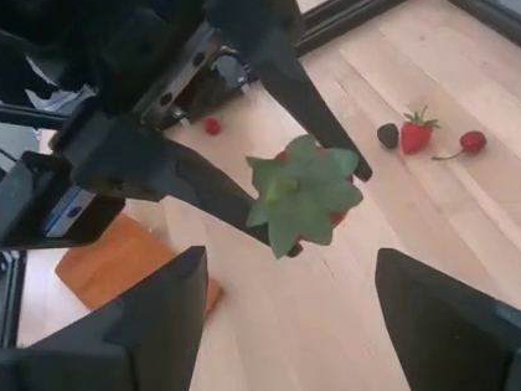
1. Along the tool's pointing axis, how far past the tip is the strawberry at pixel column 416, row 129?
Options: 54.1 centimeters | 88.0 centimeters | 33.2 centimeters
33.2 centimeters
2. Sideways, where's the strawberry at pixel column 416, row 129 compared to the fingertips?
Options: right 15.4 centimeters | left 15.4 centimeters
right 15.4 centimeters
